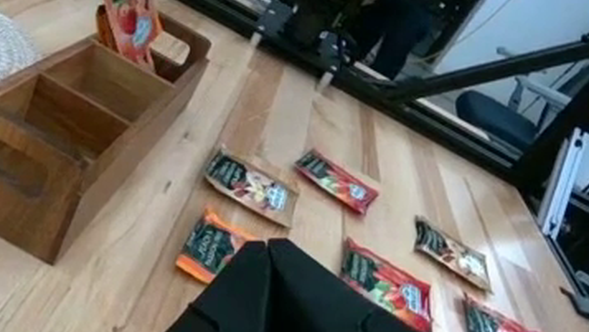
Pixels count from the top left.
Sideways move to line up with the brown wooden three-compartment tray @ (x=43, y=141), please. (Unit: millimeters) Approximately 91 millimeters to the left.
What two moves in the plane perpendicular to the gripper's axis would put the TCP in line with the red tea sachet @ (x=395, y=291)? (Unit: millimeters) The gripper should go 116 millimeters to the right and 158 millimeters down.
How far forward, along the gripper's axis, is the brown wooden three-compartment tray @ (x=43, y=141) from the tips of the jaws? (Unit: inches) Something like 5.3 inches.
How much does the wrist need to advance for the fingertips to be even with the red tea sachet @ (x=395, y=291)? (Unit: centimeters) Approx. 24.1 centimeters.
